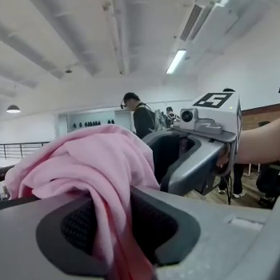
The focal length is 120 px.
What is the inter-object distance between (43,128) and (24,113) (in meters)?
1.29

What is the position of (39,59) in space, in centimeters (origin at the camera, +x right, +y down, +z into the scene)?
(-300.4, -244.5, 241.9)

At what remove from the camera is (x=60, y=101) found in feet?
13.80

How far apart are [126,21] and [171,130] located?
9.648ft

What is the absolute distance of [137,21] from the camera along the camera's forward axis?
1.89m

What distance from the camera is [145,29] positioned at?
2.17 meters

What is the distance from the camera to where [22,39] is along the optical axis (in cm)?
147.6

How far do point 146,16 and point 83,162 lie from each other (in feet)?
10.02

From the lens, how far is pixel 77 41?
2211mm

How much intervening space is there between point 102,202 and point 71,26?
10.874 ft

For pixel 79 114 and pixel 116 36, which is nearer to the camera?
pixel 116 36

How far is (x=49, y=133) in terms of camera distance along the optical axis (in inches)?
171.56

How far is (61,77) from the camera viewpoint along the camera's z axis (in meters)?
3.83

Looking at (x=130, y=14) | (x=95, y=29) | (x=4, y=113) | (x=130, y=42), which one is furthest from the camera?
(x=4, y=113)

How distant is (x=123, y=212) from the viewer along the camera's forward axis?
0.317ft

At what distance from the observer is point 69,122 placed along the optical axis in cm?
494.7

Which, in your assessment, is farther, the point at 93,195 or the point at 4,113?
the point at 4,113

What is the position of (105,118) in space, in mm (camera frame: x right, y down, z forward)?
(-1525, -951, 5253)

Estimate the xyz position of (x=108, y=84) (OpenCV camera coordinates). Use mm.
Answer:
(-1213, -2213, 4373)

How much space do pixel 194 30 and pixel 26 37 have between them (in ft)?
12.19

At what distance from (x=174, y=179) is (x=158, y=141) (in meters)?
0.10

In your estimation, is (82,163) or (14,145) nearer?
(82,163)

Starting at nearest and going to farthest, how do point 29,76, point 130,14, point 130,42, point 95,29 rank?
point 130,14 < point 95,29 < point 130,42 < point 29,76
